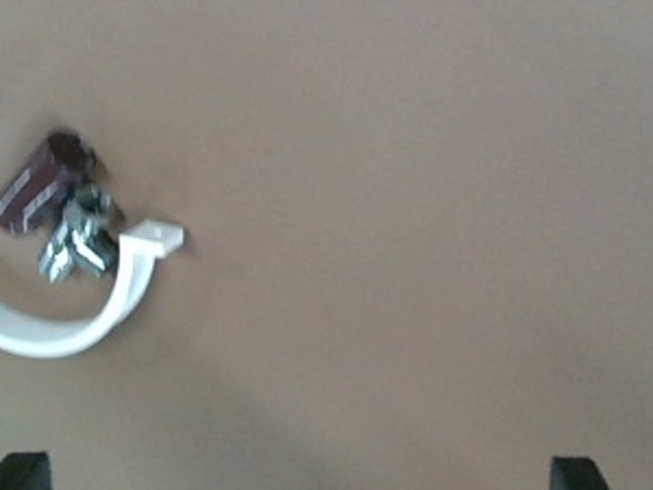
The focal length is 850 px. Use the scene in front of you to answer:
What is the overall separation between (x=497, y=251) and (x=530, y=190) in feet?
0.12

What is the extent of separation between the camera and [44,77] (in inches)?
17.69

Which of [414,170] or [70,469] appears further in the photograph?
[70,469]

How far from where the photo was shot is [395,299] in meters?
0.44

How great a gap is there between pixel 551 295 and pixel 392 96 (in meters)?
0.12

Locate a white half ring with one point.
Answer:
(29, 334)

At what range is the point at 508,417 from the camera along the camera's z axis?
1.455ft

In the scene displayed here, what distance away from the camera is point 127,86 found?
43.6cm

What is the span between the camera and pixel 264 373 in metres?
0.48

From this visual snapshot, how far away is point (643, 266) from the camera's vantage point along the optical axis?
0.39 metres

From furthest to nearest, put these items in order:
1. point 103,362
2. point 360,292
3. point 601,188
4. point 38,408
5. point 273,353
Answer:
point 38,408, point 103,362, point 273,353, point 360,292, point 601,188

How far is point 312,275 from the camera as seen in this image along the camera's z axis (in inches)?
17.58

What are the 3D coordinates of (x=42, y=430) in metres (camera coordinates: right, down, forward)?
(-0.182, 0.118, 0.555)

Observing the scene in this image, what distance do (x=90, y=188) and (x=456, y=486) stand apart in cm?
25.8

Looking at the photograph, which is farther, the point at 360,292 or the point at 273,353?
the point at 273,353

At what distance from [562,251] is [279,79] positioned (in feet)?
0.52

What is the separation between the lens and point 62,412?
0.54 m

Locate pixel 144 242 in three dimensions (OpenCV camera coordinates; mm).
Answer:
(-94, -2, 443)
